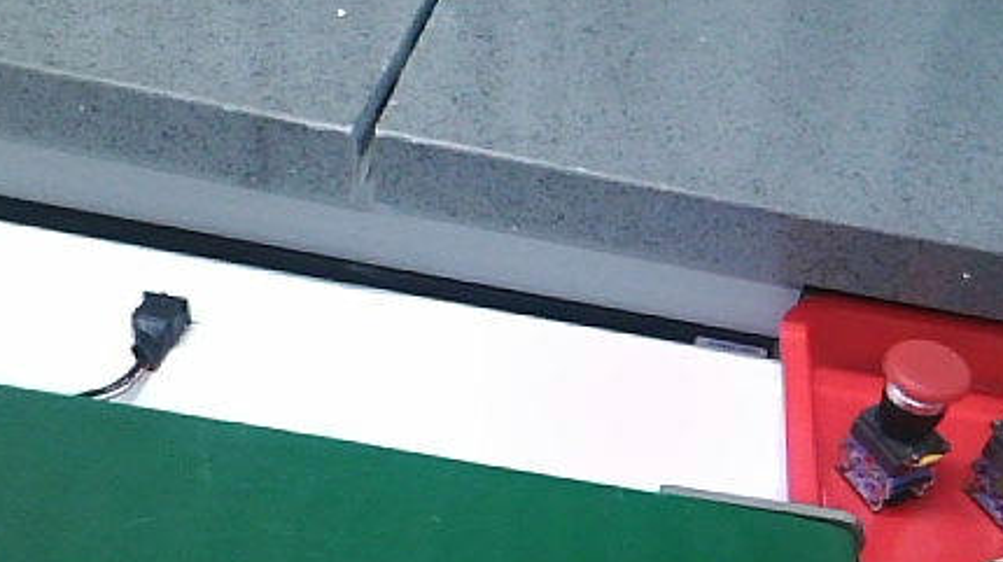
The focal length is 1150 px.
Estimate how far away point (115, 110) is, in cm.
52.6
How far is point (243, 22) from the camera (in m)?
0.58
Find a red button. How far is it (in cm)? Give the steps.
Location: (927, 369)
Edge pixels: (889, 352), (966, 391)
Apparent size = sqrt((966 - 889)^2 + (391 - 352)^2) = 86 px
Real size ≈ 3.6 cm
Distance = focal length * real size / apparent size = 1150 * 3.6 / 86 = 48.1 cm
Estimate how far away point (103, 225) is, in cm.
58.8
